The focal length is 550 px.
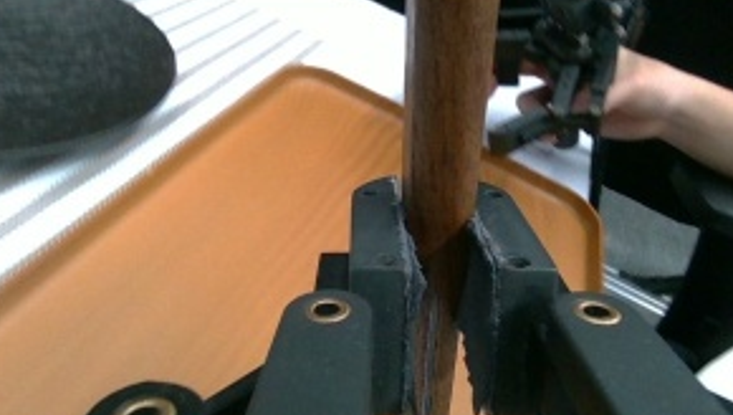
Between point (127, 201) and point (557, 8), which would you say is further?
point (557, 8)

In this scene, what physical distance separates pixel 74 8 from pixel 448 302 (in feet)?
1.277

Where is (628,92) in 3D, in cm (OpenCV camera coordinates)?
(18.9, -8.3, 38.9)

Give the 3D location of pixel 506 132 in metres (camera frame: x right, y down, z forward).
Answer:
(0.088, -0.047, 0.343)

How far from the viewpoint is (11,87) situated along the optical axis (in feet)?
1.038

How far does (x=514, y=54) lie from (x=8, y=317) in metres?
0.347

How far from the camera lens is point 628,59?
1.256ft

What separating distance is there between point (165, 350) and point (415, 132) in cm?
19.1

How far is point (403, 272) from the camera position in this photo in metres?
0.080

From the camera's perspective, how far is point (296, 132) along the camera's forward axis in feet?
1.240

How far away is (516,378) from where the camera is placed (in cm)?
8.1

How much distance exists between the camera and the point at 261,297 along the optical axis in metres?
0.272

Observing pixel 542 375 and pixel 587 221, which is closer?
pixel 542 375

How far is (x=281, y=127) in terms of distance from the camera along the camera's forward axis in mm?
377

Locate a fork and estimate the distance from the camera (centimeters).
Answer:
(453, 77), 8.0 centimeters

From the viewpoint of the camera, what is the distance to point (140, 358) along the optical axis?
9.10 inches

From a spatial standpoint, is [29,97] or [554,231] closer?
[29,97]
